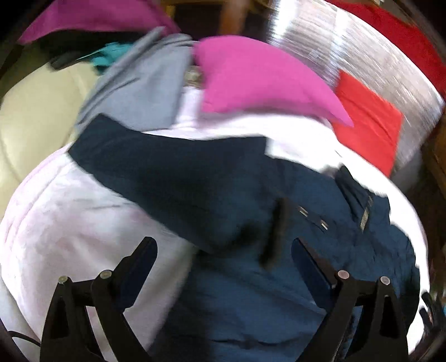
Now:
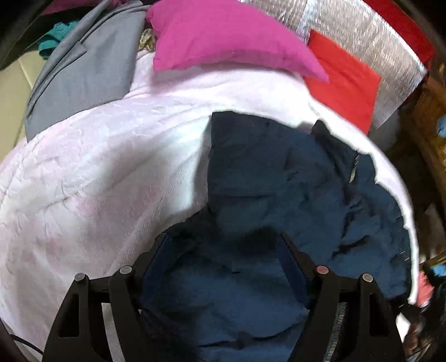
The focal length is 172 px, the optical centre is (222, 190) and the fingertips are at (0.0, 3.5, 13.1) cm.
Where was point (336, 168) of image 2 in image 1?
[351, 210]
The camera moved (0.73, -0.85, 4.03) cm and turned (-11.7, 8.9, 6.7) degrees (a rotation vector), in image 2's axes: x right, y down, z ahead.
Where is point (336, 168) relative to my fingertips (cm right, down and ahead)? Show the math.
Same point in image 1: (351, 210)
Lens distortion: too large to triangulate
Depth by eye ≈ 24.3 cm
Right of the camera ≈ 19.3 cm
Down from the camera ≈ -3.7 cm
Offset = (right, down, depth) − fingertips = (19.3, -3.7, 24.3) − (0.0, 3.5, 13.1) = (19.3, -7.2, 11.2) cm
Between the fingers? no
